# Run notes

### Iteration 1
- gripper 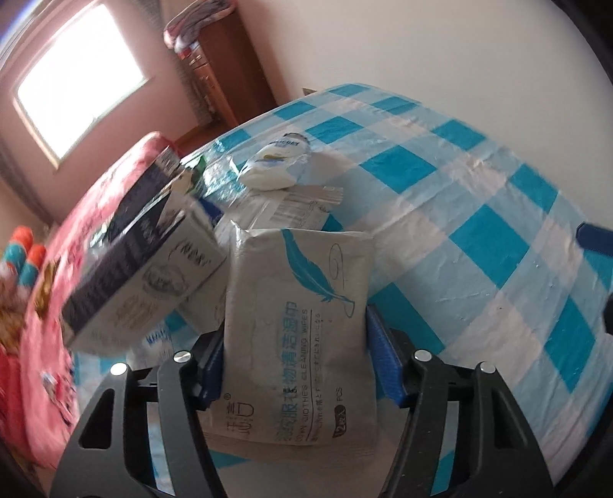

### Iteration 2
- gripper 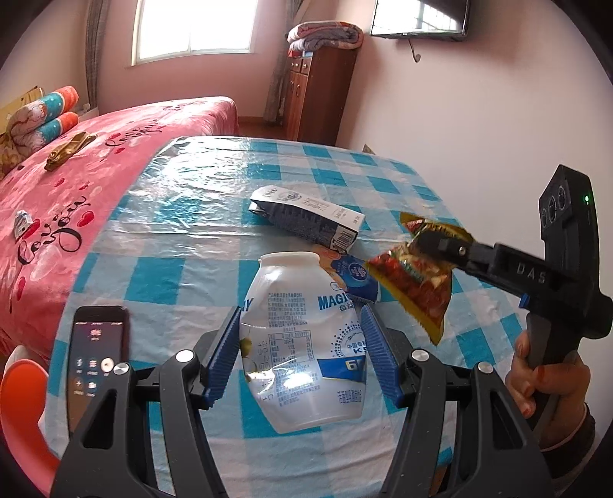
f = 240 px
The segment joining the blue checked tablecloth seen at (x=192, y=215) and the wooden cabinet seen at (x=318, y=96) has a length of 1.538 meters.
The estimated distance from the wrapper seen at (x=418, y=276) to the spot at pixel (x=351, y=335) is 0.077 meters.
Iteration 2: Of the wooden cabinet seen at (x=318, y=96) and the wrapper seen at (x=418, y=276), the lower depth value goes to the wrapper.
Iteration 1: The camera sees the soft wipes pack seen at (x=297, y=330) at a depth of 0.100 meters.
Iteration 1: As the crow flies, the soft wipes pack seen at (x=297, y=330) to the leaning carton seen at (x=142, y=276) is 0.089 meters.
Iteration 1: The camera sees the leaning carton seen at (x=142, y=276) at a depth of 0.107 meters.
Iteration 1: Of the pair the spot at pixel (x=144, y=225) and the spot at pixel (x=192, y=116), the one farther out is the spot at pixel (x=192, y=116).
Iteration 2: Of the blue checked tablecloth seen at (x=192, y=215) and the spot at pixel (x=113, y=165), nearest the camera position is the blue checked tablecloth seen at (x=192, y=215).
